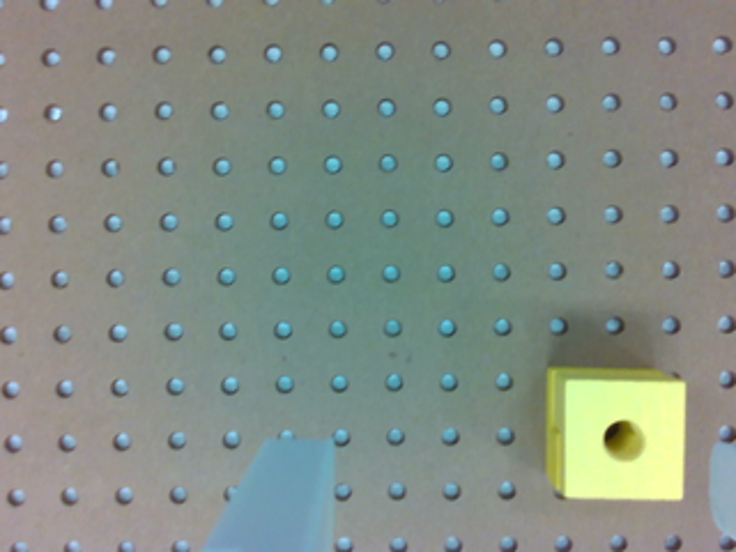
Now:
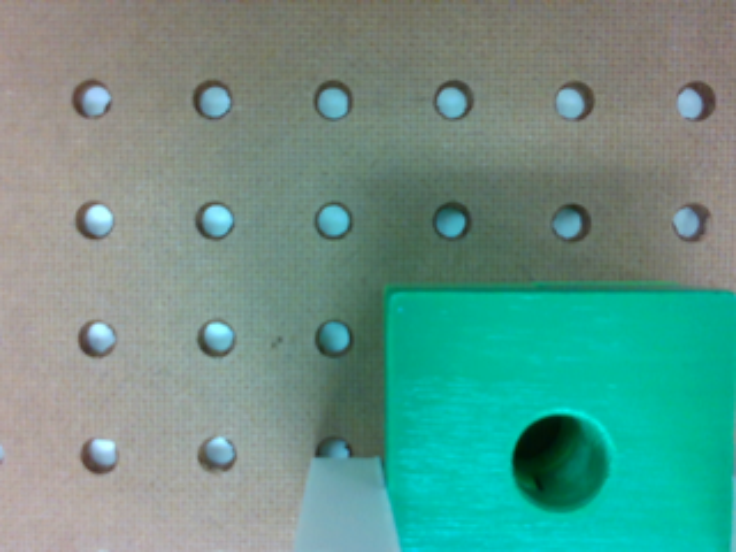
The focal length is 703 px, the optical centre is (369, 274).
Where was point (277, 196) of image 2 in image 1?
out of view
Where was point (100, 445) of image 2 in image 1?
out of view
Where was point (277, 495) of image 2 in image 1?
out of view
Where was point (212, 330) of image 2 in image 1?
out of view
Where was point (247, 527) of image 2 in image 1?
out of view
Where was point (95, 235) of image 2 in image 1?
out of view
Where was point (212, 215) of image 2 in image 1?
out of view
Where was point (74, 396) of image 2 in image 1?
out of view
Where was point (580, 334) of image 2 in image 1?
out of view
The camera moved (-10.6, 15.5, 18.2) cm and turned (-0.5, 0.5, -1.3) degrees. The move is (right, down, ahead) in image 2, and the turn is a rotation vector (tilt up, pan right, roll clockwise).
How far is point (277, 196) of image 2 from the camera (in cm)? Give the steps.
In image 1: out of view, so can't triangulate
Depth by eye: about 14.6 cm
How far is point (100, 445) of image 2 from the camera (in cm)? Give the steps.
In image 1: out of view, so can't triangulate
Depth by eye: about 14.9 cm
